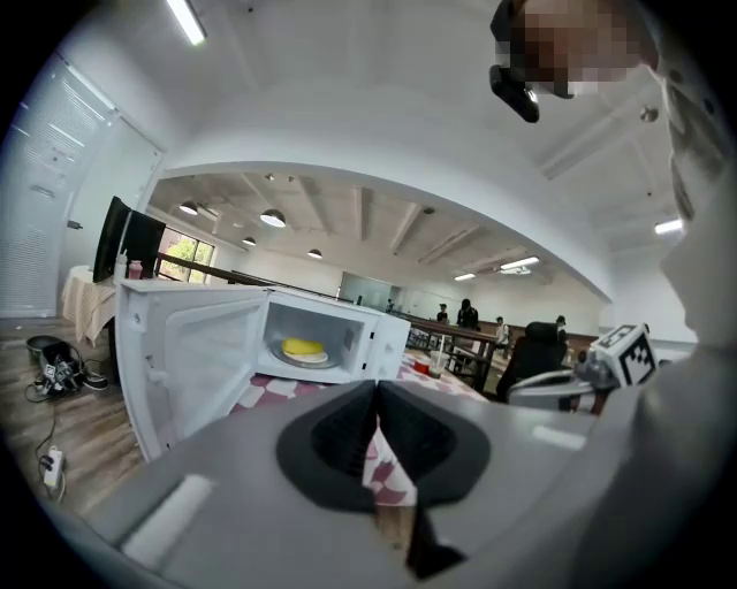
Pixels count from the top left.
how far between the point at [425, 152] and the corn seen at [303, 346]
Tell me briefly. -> The distance is about 6.7 ft.
